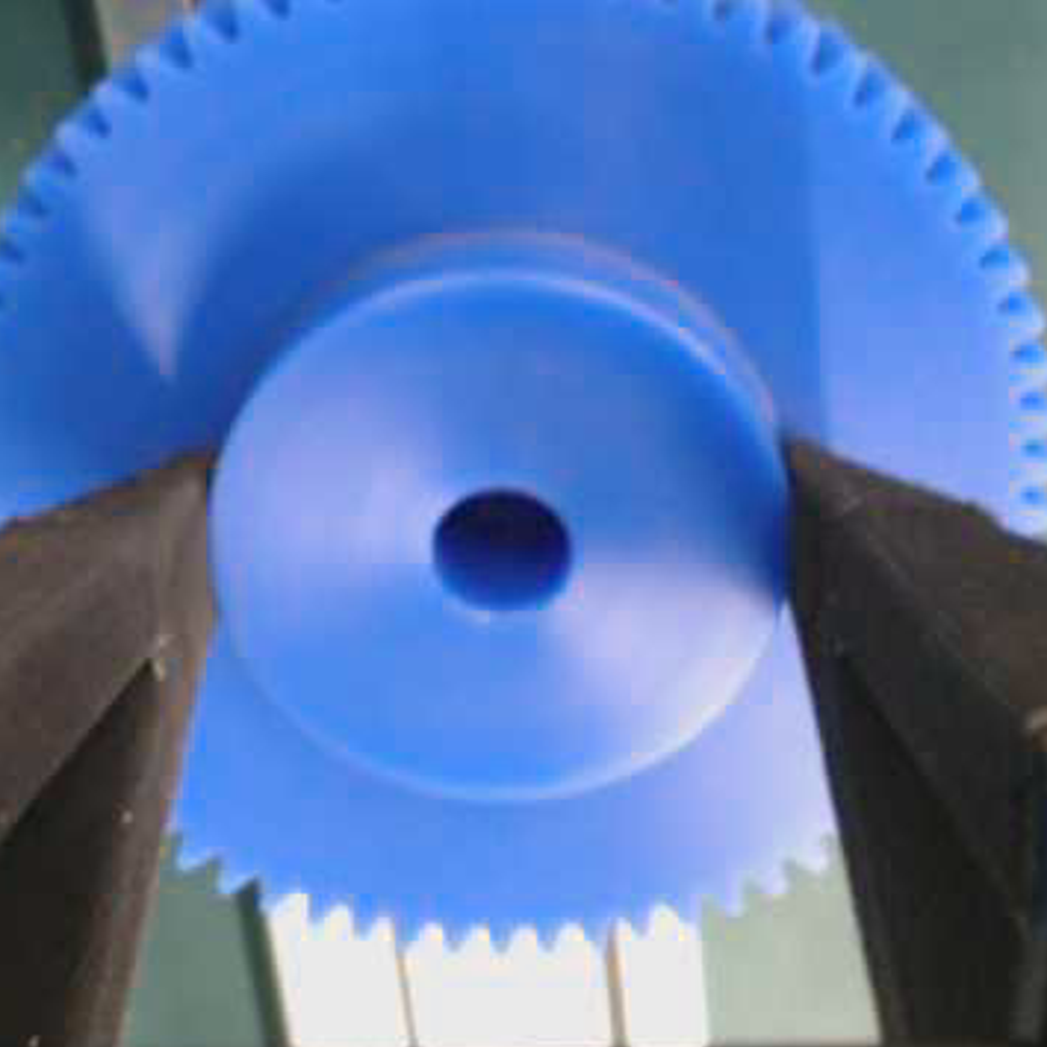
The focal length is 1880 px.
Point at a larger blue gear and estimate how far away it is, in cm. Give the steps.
Position in the image: (417, 231)
Endpoints: (219, 639), (942, 134)
Apparent size = sqrt((942 - 219)^2 + (639 - 134)^2) = 882 px
True size: about 7.5 cm
Depth = focal length * true size / apparent size = 1880 * 7.5 / 882 = 16.0 cm
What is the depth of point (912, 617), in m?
0.124
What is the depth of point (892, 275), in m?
0.162
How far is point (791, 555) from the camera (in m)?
0.160
